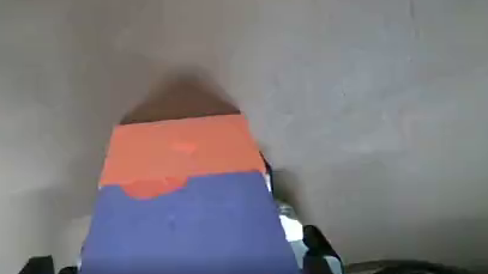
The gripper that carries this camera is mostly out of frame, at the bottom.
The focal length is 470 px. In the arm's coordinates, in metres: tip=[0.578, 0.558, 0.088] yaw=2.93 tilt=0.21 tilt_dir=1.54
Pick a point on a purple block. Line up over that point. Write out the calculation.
Purple block: pixel (184, 256)
Going straight down, the gripper lands at: (182, 264)
Gap right in the image ≈ 0.001 m
Gap up in the image ≈ 0.020 m
Image right, in the arm's axes = (cos(yaw), sin(yaw)) = (cos(2.93), sin(2.93)) = (-0.978, 0.210)
Image up, in the arm's axes = (-sin(yaw), cos(yaw)) = (-0.210, -0.978)
Move = gap right × image right + gap up × image up = 0.001 × (-0.978, 0.210) + 0.020 × (-0.210, -0.978) = (-0.005, -0.019) m
Goal = tip + move = (0.578, 0.558) + (-0.005, -0.019) = (0.573, 0.539) m
Length of the move = √((-0.005)² + (-0.019)²) = 0.01965 m
Lined up to begin with (within 0.02 m)? 0.01965 < 0.02, so yes
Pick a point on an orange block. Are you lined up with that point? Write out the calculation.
Orange block: pixel (181, 148)
Going straight down, the gripper lands at: (182, 264)
Gap right in the image ≈ -0.001 m
Gap up in the image ≈ 0.022 m
Image right, in the arm's axes = (cos(yaw), sin(yaw)) = (cos(2.93), sin(2.93)) = (-0.978, 0.210)
Image up, in the arm's axes = (-sin(yaw), cos(yaw)) = (-0.210, -0.978)
Move = gap right × image right + gap up × image up = -0.001 × (-0.978, 0.210) + 0.022 × (-0.210, -0.978) = (-0.004, -0.022) m
Goal = tip + move = (0.578, 0.558) + (-0.004, -0.022) = (0.574, 0.536) m
Length of the move = √((-0.004)² + (-0.022)²) = 0.022 m
Lined up (within 0.02 m)? 0.022 ≥ 0.02, so no
